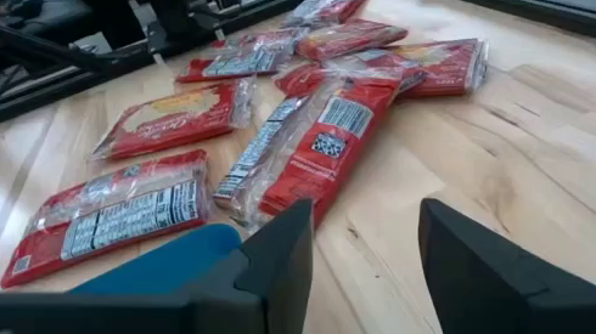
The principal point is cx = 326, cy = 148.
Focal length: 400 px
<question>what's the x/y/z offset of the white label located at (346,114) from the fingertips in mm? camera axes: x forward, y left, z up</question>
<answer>(212, -6, 46)</answer>
